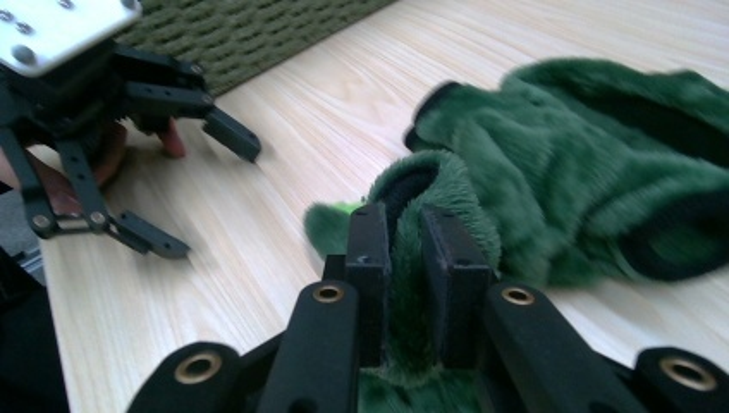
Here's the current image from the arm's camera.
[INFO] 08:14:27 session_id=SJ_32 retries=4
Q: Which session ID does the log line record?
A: The log line records the session ID SJ_32.
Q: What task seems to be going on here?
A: Handling a soft cloth item, perhaps folding it
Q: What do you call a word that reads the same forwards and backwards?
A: A palindrome
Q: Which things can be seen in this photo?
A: There are two black grippers, a fuzzy green cloth item with dark trim, part of a person's hand, a light wooden table and a textured green surface.
Q: Report the depth value at the green plush costume at pixel (594, 172).
A: Depth: 0.158 metres.
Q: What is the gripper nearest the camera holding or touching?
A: Fuzzy green fabric
